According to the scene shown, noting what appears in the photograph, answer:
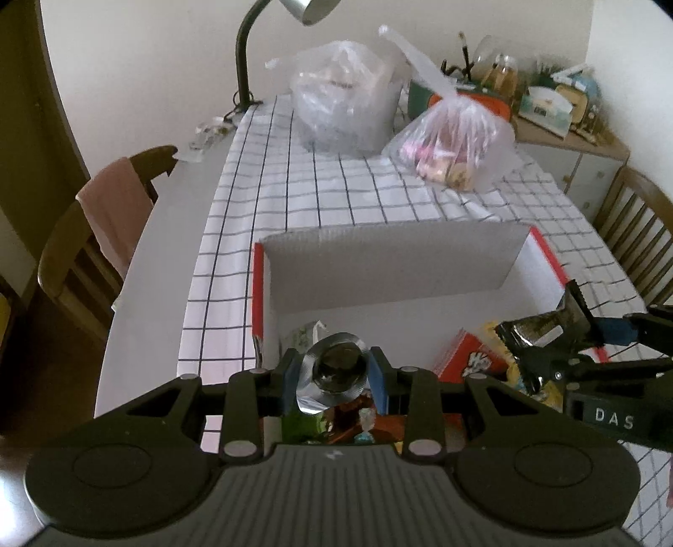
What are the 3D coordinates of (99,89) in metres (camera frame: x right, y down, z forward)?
(-0.711, -0.582, 0.623)

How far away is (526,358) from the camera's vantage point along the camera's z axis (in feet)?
0.546

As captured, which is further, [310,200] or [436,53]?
[436,53]

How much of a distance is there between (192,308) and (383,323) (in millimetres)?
221

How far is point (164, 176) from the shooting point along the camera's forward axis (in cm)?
67.7

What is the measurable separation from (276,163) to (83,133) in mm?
785

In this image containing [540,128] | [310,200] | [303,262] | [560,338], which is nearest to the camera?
[560,338]

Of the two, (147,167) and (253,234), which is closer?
(253,234)

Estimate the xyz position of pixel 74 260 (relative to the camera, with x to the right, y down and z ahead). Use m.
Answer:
(-0.529, -0.040, 0.484)

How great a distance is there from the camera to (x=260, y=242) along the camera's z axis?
266 millimetres

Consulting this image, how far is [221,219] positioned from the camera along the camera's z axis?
44.9 cm

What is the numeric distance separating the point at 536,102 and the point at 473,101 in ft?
1.655

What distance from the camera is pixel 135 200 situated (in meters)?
0.594

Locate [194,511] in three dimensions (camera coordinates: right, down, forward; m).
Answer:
(-0.024, 0.039, 0.039)

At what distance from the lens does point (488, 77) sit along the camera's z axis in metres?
0.687

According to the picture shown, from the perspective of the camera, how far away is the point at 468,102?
1.349ft

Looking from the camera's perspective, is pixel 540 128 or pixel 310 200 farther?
pixel 540 128

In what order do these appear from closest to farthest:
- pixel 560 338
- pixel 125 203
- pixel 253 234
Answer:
pixel 560 338, pixel 253 234, pixel 125 203

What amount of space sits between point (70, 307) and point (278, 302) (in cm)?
47.2

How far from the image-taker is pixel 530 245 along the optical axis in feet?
0.941

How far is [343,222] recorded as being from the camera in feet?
1.462

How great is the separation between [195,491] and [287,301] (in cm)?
28.4

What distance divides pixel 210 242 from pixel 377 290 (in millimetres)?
241
